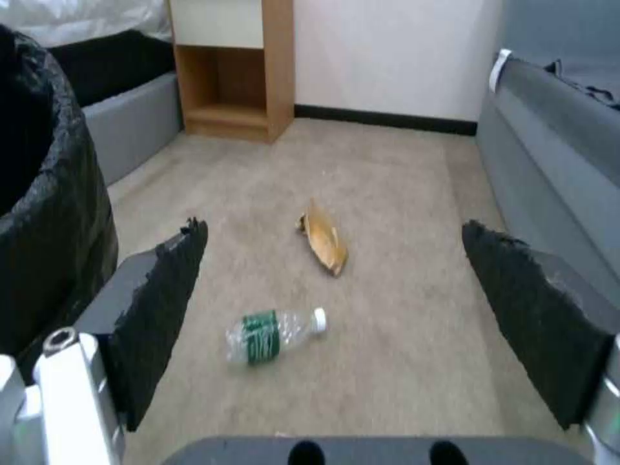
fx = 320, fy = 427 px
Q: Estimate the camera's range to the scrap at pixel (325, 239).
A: around 74.1 centimetres
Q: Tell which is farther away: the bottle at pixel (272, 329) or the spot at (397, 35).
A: the spot at (397, 35)
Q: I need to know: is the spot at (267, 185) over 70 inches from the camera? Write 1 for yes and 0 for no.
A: 0
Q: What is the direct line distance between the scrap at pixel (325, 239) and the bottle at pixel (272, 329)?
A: around 26.3 centimetres
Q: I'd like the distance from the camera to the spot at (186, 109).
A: around 132.9 centimetres
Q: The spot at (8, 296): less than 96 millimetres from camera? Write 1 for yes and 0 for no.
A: 0
